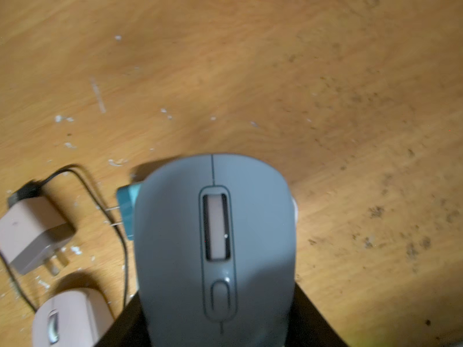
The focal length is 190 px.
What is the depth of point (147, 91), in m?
0.171
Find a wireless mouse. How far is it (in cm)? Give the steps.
Location: (236, 275)
Endpoints: (134, 249), (295, 250)
Span in pixels = √((295 − 134)² + (250 − 249)²) = 161 px
Actual span ≈ 5.4 cm
Distance = focal length × actual span ÷ span in pixels = 190 × 5.4 ÷ 161 = 6.4 cm
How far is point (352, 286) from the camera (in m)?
0.167
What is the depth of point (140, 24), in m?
0.170
